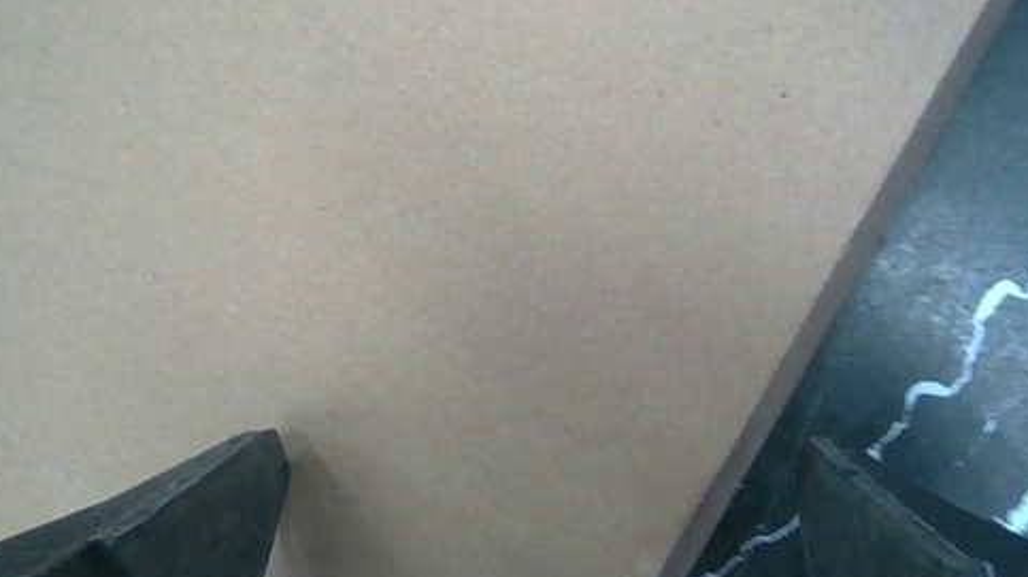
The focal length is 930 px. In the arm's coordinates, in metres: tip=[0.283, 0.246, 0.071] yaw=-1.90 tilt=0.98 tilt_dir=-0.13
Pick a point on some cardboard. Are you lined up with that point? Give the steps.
Cardboard: pixel (390, 135)
Going straight down, the gripper lands at: (534, 455)
Gap right in the picture ≈ -0.021 m
Gap up in the picture ≈ 0.052 m
Picture right, in the arm's axes = (cos(yaw), sin(yaw)) = (cos(-1.90), sin(-1.90)) = (-0.323, -0.946)
Picture up, in the arm's axes = (-sin(yaw), cos(yaw)) = (0.946, -0.323)
Move = gap right * picture right + gap up * picture up = -0.021 * (-0.323, -0.946) + 0.052 * (0.946, -0.323) = (0.056, 0.003) m
Goal = tip + move = (0.283, 0.246) + (0.056, 0.003) = (0.339, 0.249) m
Distance to move = sqrt(0.056^2 + 0.003^2) = 0.056 m
Lined up (within 0.02 m)? 0.056 >= 0.02, so no
